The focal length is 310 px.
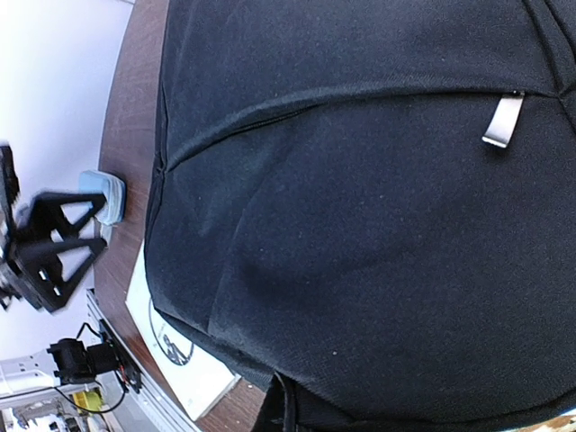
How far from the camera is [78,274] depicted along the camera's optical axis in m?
0.21

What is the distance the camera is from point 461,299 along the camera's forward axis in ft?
0.34

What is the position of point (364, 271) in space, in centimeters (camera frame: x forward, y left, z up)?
(13.5, -3.3, -2.6)

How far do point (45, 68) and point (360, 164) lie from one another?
0.68 metres

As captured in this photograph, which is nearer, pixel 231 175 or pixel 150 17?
pixel 231 175

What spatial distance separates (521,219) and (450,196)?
0.109 ft

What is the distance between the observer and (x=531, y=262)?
0.09 m

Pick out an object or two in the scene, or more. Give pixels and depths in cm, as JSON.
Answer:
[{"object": "bag", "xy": [360, 225], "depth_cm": 14.4}]

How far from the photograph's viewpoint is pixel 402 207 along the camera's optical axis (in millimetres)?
133

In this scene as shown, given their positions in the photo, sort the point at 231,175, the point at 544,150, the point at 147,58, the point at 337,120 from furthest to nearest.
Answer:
the point at 147,58 > the point at 231,175 > the point at 337,120 > the point at 544,150

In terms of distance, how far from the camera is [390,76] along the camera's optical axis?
13.8 cm

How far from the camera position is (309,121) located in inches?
6.86

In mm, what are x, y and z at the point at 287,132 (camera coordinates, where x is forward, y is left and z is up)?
(184, 3, 50)

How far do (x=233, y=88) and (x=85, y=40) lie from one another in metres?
0.57

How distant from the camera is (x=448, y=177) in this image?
0.398 feet

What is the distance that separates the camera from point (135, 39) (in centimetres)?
46.4

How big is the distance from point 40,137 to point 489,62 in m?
0.72

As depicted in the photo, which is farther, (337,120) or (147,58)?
(147,58)
